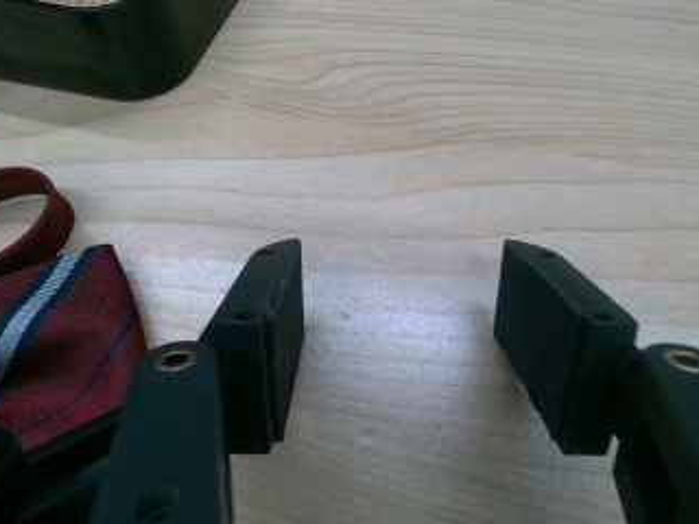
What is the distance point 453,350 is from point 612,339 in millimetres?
44

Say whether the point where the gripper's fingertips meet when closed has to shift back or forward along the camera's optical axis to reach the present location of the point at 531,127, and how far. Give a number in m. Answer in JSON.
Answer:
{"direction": "forward", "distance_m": 0.027}

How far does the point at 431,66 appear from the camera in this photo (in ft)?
0.504

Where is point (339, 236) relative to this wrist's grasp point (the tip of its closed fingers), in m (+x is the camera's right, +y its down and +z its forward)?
(-0.014, -0.013, 0.010)

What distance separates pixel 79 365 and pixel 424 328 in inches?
2.91

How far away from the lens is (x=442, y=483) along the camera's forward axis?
0.093m

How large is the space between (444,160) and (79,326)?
3.89 inches

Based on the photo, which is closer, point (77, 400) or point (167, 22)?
point (77, 400)

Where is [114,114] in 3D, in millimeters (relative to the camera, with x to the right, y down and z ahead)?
(-71, -45, 146)

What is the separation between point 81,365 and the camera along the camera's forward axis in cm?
9.8

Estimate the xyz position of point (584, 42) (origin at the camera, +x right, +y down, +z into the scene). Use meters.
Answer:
(0.080, -0.075, 0.159)

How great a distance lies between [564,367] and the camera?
0.071 m

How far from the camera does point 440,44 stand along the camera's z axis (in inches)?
6.28

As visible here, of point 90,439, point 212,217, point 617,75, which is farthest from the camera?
point 617,75

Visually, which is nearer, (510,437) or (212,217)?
(510,437)

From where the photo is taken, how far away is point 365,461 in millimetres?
96

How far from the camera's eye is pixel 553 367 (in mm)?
74

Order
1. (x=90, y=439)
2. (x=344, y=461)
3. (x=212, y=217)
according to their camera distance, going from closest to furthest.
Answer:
(x=90, y=439) → (x=344, y=461) → (x=212, y=217)

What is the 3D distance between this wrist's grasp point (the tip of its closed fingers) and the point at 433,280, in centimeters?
0.9

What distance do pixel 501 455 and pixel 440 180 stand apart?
0.234 ft

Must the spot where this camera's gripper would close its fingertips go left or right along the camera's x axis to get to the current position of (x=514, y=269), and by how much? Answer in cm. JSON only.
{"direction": "right", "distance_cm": 1.9}

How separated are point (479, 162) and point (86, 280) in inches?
4.06

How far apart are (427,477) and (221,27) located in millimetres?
156

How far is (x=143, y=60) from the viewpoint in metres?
0.137

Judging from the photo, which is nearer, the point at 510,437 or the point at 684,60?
the point at 510,437

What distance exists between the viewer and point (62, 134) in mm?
142

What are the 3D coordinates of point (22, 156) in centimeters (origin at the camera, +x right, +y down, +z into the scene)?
(-9.4, -3.1, 13.8)
